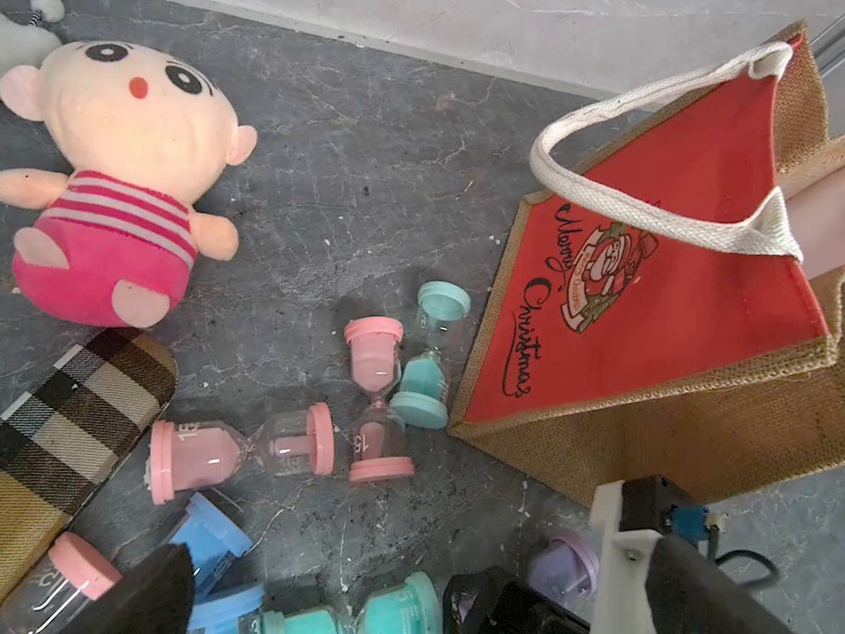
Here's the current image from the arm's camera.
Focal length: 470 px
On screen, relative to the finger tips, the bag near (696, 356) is higher.
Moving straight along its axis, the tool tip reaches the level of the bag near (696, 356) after 13.1 centimetres.
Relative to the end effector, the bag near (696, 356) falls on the right.
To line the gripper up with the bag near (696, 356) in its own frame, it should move 13.3 centimetres right and 3.4 centimetres down.
